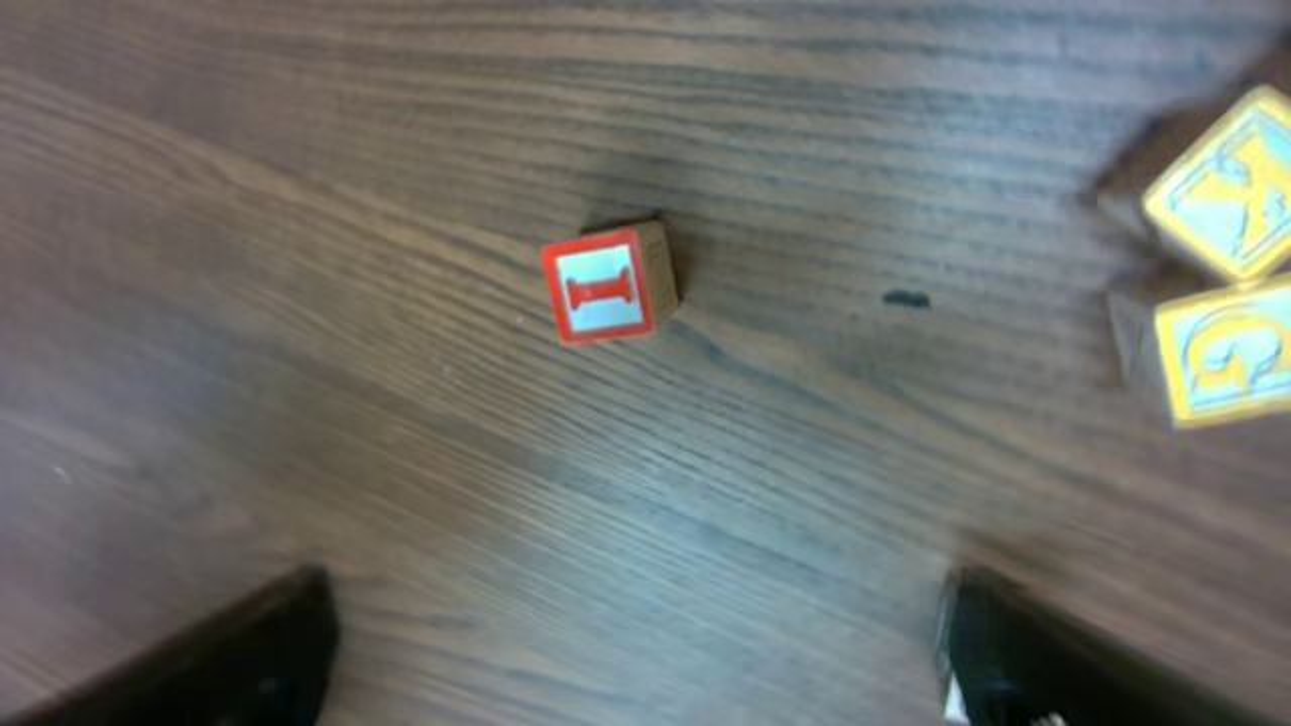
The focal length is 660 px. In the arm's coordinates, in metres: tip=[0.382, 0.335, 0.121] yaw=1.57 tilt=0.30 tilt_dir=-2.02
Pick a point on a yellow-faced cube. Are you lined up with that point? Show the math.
Yellow-faced cube: pixel (1217, 202)
Going straight down, the gripper lands at: (746, 358)
Error right in the image ≈ 0.102 m
Error up in the image ≈ 0.054 m
Image right, in the arm's axes = (cos(yaw), sin(yaw)) = (cos(1.57), sin(1.57)) = (0.001, 1.000)
Image up, in the arm's axes = (-sin(yaw), cos(yaw)) = (-1.000, 0.001)
Move = error right × image right + error up × image up = 0.102 × (0.001, 1.000) + 0.054 × (-1.000, 0.001) = (-0.054, 0.102) m
New position = tip + move = (0.382, 0.335) + (-0.054, 0.102) = (0.328, 0.437) m
Distance to move = √((-0.054)² + 0.102²) = 0.115 m
Lined up (within 0.02 m)? 0.115 ≥ 0.02, so no
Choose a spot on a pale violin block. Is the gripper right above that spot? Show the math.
Pale violin block: pixel (612, 283)
Going straight down, the gripper lands at: (746, 358)
Error right in the image ≈ -0.036 m
Error up in the image ≈ 0.028 m
Image right, in the arm's axes = (cos(yaw), sin(yaw)) = (cos(1.57), sin(1.57)) = (0.001, 1.000)
Image up, in the arm's axes = (-sin(yaw), cos(yaw)) = (-1.000, 0.001)
Move = error right × image right + error up × image up = -0.036 × (0.001, 1.000) + 0.028 × (-1.000, 0.001) = (-0.028, -0.036) m
New position = tip + move = (0.382, 0.335) + (-0.028, -0.036) = (0.354, 0.299) m
Distance to move = √((-0.028)² + (-0.036)²) = 0.046 m
Lined up (within 0.02 m)? 0.046 ≥ 0.02, so no
